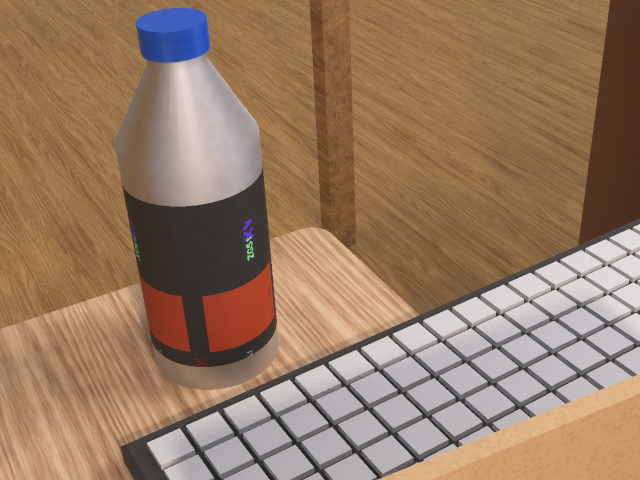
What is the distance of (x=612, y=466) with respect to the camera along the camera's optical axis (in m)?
0.281

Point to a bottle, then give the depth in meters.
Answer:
(197, 210), 0.398 meters

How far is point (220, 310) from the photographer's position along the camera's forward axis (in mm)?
430

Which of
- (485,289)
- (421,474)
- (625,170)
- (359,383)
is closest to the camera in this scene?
(421,474)

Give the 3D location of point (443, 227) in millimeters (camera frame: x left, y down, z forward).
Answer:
(-275, -28, 2034)

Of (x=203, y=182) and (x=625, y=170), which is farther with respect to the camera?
(x=625, y=170)

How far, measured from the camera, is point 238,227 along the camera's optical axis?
0.412m

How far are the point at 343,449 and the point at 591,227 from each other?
104.0 cm

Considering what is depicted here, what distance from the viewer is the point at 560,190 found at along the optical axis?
7.038ft

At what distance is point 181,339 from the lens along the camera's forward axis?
440mm

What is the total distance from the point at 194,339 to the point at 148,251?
50mm

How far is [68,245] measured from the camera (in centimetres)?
204.3

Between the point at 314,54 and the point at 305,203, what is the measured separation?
477mm

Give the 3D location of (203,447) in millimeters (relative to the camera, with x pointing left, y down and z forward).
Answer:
(51, 91, 400)

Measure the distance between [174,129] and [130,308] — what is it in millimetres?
161

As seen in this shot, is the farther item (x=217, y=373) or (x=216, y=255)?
(x=217, y=373)

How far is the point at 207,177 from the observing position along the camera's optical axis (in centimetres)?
39.1

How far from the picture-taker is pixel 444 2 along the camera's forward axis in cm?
329.1
